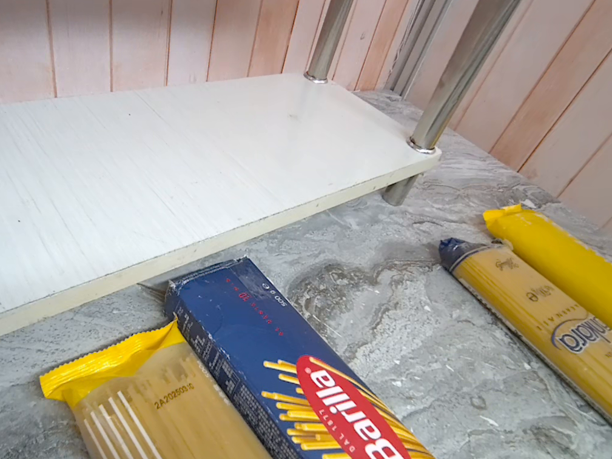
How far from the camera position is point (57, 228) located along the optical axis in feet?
0.725

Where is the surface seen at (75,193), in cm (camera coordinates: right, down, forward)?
(-15.3, -2.3, 24.8)

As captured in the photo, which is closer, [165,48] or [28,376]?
[28,376]

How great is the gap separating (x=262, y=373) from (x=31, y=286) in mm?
136

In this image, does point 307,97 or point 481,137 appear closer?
point 307,97

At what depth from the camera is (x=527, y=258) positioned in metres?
0.495

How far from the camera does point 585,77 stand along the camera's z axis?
0.698m

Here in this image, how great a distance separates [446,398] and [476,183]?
1.229 ft

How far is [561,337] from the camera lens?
1.260ft

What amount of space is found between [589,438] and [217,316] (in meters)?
0.292

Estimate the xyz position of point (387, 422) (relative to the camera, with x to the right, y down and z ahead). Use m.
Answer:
(0.044, 0.102, 0.234)

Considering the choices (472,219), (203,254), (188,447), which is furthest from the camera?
(472,219)

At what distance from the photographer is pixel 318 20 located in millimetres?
673

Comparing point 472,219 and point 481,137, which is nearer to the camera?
point 472,219

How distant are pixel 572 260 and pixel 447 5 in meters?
0.493

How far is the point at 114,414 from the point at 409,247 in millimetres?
340

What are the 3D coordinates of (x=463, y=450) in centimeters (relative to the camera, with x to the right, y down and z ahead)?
(10.3, 14.0, 29.0)

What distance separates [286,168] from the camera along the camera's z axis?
1.182 feet

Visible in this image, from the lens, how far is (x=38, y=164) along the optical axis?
10.13 inches

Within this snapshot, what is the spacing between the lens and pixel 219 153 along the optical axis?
34.2cm

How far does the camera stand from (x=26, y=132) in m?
0.278

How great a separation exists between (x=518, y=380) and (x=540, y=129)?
0.494 meters

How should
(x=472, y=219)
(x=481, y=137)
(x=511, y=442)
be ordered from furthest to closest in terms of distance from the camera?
(x=481, y=137), (x=472, y=219), (x=511, y=442)
